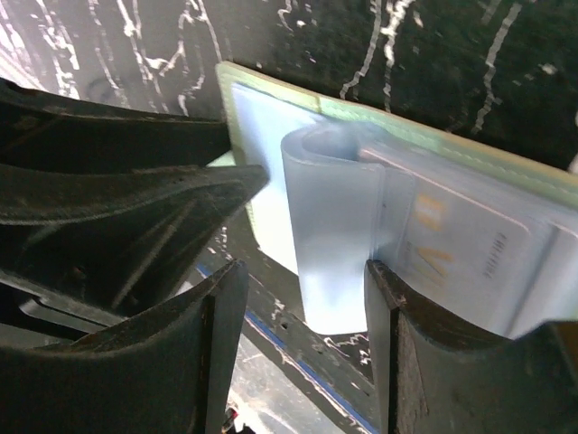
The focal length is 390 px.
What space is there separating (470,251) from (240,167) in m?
0.094

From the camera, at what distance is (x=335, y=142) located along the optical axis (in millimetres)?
130

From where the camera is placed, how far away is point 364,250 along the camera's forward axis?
0.465 feet

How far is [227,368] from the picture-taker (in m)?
0.118

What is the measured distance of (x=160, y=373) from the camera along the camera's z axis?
7.0 cm

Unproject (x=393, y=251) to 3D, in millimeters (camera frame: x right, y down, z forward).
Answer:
(36, 12, 133)

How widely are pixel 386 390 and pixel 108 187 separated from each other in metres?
0.098

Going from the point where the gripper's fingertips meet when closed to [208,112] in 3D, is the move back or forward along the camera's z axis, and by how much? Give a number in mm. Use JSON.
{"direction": "forward", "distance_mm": 45}

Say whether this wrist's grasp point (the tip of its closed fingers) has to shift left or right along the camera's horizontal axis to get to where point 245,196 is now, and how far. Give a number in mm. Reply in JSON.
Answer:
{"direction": "left", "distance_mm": 24}

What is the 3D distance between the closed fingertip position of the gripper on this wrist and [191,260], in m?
0.048

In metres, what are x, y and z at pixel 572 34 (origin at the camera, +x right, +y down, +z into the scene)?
(0.057, -0.037, 0.073)

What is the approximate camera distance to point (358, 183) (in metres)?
0.122

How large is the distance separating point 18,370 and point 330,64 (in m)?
0.110

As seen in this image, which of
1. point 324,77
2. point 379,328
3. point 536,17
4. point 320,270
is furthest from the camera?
point 320,270

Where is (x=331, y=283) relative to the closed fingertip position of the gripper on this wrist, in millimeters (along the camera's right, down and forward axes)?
(12, 7, 6)

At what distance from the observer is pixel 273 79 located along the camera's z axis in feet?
0.476

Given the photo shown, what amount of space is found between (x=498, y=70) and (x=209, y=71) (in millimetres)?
123

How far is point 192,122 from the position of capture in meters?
0.169

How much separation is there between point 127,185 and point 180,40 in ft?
0.276

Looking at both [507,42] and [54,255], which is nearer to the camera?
[507,42]

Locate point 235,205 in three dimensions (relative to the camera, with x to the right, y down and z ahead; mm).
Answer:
(-22, -5, 169)

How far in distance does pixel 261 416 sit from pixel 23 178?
1.912ft

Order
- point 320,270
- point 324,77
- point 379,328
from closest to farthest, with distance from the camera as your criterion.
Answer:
point 379,328 → point 324,77 → point 320,270

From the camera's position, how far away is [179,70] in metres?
0.192

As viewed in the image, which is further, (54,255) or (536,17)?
(54,255)

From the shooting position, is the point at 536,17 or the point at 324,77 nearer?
the point at 536,17

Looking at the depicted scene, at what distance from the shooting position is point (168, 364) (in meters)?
0.073
